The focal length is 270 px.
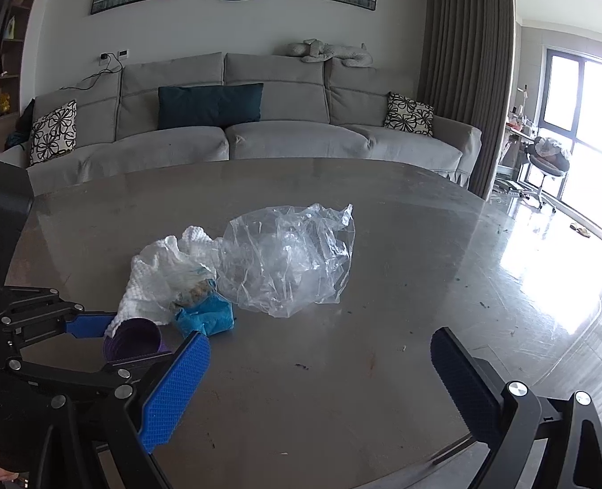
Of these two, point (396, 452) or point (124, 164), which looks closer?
point (396, 452)

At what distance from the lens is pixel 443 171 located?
5.139 ft

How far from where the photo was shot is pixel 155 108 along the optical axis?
1.363m

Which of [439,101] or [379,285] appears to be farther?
[439,101]

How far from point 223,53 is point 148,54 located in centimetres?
57.5

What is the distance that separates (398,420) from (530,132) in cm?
361.3

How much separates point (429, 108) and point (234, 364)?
2.253 metres

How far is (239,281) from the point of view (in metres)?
0.207

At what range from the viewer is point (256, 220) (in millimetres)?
214

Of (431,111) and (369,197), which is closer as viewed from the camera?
(369,197)

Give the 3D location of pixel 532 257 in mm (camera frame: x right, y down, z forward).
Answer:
(386, 16, 335)

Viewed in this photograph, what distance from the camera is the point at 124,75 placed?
1.265 metres

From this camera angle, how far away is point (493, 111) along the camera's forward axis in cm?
146.8

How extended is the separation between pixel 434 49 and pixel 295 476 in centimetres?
284.3

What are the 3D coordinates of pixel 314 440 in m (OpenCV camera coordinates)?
(0.006, 0.117, 0.132)

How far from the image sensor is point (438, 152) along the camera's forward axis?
1.498 m

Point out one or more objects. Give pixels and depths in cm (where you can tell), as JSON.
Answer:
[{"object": "chair", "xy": [547, 158]}, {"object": "lid", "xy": [136, 337], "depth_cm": 16.6}, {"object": "grey sofa", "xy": [241, 136], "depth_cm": 118.2}]

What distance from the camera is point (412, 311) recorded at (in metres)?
0.232
